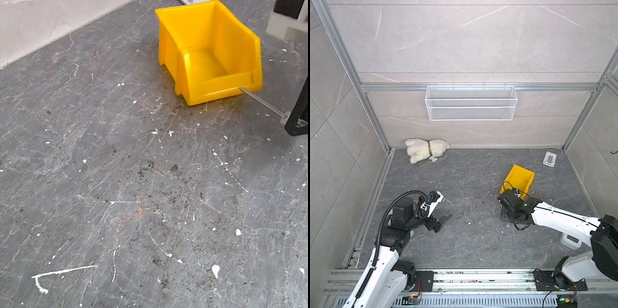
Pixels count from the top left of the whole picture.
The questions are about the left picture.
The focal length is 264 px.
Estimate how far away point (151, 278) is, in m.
0.280
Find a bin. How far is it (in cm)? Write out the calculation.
Location: (207, 57)
Endpoints: (158, 59), (260, 43)
Size in the image = √((260 - 158)² + (59 - 43)²) = 103 px
Actual size ≈ 18.3 cm
Distance from the camera = focal length × actual size / size in the image = 264 × 18.3 / 103 = 46.9 cm
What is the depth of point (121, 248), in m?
0.300
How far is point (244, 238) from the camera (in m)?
0.301
